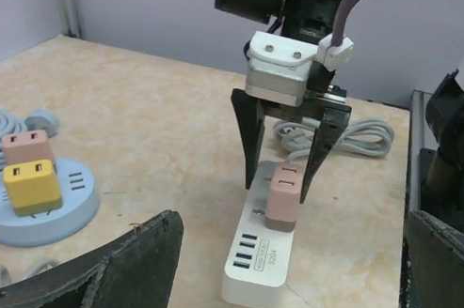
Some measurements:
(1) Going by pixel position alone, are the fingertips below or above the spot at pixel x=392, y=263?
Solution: above
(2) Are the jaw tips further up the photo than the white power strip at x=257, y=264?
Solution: yes
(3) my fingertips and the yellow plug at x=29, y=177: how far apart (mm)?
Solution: 323 millimeters
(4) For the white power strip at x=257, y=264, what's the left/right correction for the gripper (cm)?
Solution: 2.7 centimeters to the left
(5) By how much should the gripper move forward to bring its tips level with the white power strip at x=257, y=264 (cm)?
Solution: 6.4 centimeters
